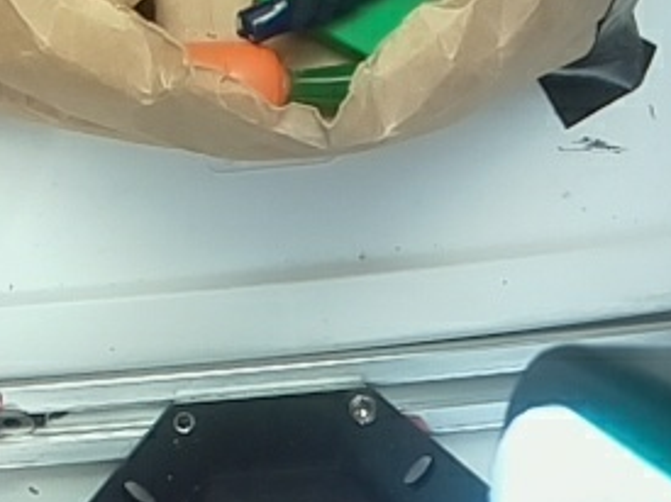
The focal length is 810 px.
The front-to-back separation from point (x=40, y=20) back to point (x=269, y=454) is 12.7 cm.
The front-to-back separation from point (x=6, y=54) back to point (x=638, y=335) is 15.4 cm.
The camera's distance to point (x=525, y=125) comes out to 29.9 cm.
